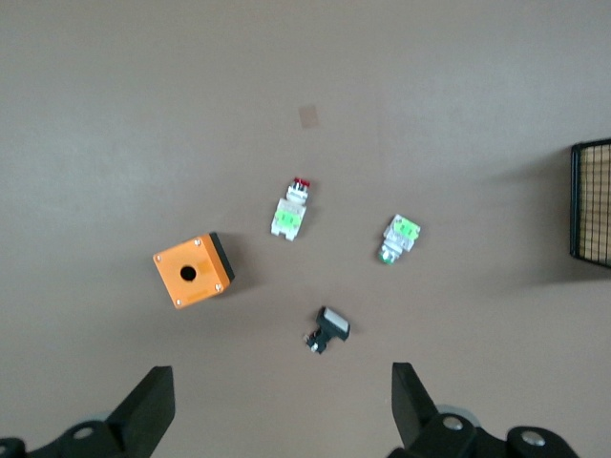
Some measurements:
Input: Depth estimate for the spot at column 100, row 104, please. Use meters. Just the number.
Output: 0.51
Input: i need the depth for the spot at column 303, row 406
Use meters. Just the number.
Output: 0.57
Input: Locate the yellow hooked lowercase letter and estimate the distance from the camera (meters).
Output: Yellow hooked lowercase letter not found.
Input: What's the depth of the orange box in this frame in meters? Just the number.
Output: 0.49
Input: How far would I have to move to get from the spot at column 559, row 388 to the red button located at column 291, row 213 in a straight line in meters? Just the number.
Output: 0.47
